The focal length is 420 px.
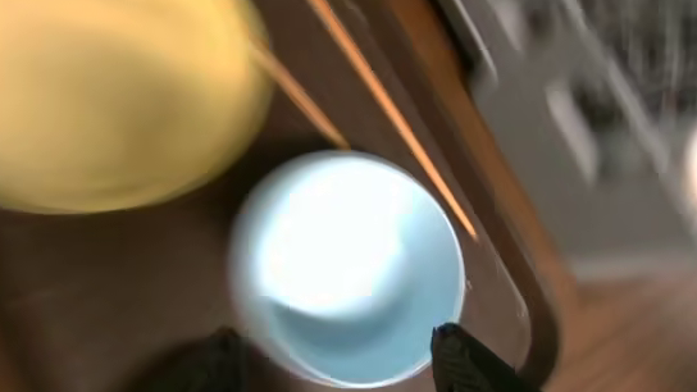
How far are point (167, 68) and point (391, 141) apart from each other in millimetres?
156

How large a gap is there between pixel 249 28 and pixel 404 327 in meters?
0.22

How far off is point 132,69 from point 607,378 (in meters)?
0.39

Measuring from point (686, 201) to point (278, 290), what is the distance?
0.24 metres

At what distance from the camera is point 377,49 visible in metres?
0.31

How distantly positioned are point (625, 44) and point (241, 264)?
14.62 inches

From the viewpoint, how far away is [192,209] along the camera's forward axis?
0.25 metres

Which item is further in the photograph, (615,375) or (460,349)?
(615,375)

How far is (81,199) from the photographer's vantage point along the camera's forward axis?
0.758 ft

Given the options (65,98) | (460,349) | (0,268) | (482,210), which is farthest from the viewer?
(482,210)

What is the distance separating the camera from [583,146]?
270mm

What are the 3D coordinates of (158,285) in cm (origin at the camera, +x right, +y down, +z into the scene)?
(-11.0, 5.1, 23.5)

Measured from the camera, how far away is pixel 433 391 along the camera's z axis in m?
0.27

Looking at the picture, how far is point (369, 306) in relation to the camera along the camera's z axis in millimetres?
264

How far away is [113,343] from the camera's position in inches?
8.76

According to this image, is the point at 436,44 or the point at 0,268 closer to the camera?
the point at 0,268

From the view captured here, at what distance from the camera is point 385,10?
31.8 centimetres

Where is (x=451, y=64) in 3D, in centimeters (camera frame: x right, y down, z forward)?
(8.0, -10.2, 32.6)

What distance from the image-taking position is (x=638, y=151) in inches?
9.42

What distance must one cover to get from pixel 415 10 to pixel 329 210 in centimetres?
17.7

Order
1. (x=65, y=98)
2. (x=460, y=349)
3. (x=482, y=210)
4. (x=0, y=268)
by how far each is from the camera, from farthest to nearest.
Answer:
1. (x=482, y=210)
2. (x=65, y=98)
3. (x=0, y=268)
4. (x=460, y=349)

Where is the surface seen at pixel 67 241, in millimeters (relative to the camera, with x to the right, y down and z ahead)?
(-158, 26, 226)

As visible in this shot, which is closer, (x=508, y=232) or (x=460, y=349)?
(x=460, y=349)
